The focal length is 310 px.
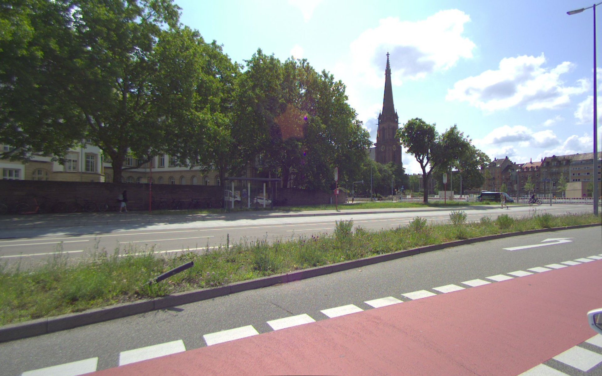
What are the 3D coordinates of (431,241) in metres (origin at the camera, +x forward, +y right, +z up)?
(8.18, 3.40, -1.32)

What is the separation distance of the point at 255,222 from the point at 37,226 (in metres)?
10.5

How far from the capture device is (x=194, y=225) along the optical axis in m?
16.1

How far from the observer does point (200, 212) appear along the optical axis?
21.1 meters

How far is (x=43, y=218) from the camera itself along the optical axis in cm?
1668

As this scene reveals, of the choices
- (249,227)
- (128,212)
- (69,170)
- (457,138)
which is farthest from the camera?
(69,170)

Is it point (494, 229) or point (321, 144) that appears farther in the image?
point (321, 144)

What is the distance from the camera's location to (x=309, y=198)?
4777 cm

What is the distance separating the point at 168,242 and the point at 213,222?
7.79 m

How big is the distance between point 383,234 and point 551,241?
5681mm

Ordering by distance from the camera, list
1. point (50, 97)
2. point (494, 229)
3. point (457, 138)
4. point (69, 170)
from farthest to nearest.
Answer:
1. point (69, 170)
2. point (457, 138)
3. point (50, 97)
4. point (494, 229)

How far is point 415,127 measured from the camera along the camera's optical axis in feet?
127

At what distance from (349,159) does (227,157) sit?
1955 cm

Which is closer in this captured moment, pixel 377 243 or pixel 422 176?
pixel 377 243

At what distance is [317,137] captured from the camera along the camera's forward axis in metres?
38.7

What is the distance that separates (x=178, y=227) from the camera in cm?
1458

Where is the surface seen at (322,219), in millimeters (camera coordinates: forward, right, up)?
(19035, 1177, -1750)

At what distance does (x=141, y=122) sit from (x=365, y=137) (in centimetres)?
3794

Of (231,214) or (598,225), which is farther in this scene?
(231,214)

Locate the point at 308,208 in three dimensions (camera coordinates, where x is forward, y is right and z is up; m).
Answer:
(25.76, 0.44, -1.47)

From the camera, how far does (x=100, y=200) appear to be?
23.9 m

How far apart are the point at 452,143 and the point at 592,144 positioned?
69.1 feet

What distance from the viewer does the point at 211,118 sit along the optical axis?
81.1 ft
